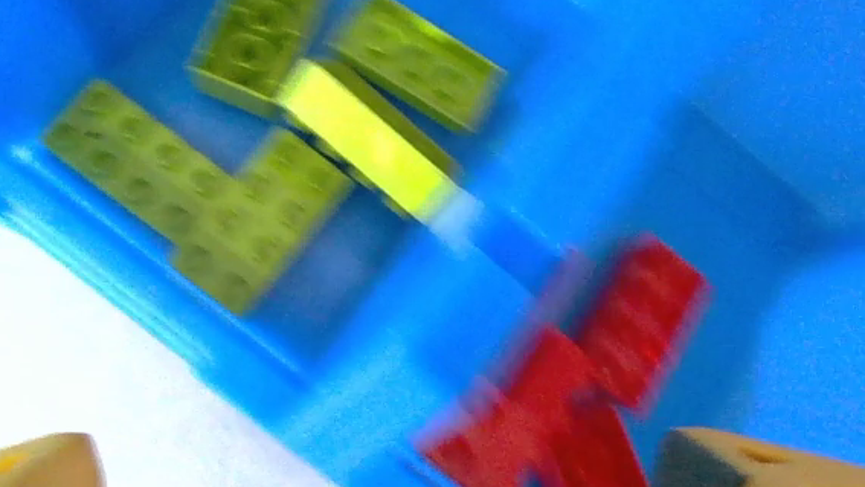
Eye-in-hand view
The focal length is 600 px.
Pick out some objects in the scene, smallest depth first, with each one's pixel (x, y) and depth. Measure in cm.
yellow-green toy brick: [315, 98], 21.0 cm
yellow-green toy brick: [107, 138], 21.1 cm
yellow-green toy brick: [281, 197], 21.6 cm
red toy brick: [632, 333], 23.0 cm

